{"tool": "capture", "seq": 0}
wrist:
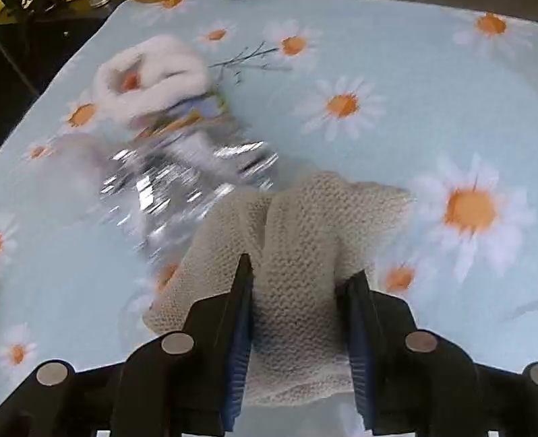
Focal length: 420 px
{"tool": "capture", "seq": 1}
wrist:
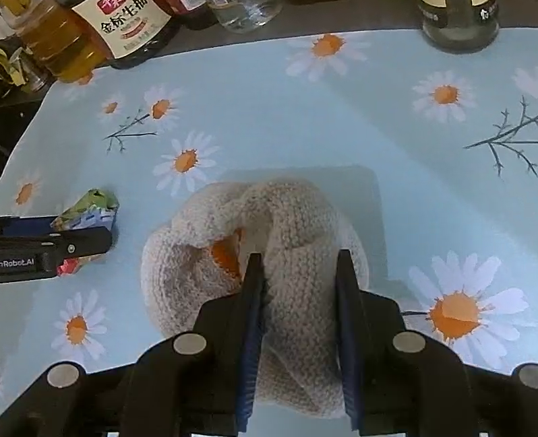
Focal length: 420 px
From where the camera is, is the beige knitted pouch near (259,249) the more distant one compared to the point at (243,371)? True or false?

True

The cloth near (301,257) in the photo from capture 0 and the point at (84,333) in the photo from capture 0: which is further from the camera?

My answer is the point at (84,333) in the photo from capture 0.

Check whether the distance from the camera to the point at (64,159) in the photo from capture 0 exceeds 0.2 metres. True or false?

True

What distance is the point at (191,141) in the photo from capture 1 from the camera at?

Approximately 0.302 metres.

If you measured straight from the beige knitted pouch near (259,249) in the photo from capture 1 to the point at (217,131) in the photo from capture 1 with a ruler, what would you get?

They're about 0.189 metres apart.

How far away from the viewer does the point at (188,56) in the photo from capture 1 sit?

Somewhere near 0.359 metres.

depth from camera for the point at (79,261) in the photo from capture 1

It's 0.294 metres away.

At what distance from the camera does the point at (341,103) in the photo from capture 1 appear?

Around 0.256 metres.

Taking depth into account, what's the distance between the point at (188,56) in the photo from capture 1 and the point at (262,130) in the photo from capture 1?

About 0.142 metres.

